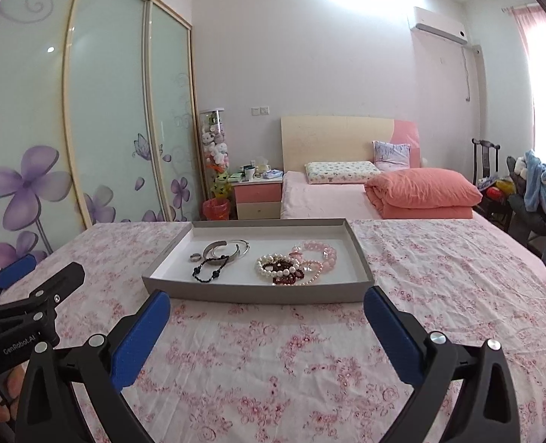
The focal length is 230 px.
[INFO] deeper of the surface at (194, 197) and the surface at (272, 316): surface at (194, 197)
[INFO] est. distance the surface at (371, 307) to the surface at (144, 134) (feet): 5.8
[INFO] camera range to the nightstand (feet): 7.1
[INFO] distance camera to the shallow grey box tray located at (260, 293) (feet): 0.9
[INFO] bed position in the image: (344, 200)
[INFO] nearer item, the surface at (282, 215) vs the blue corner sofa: no blue corner sofa in view
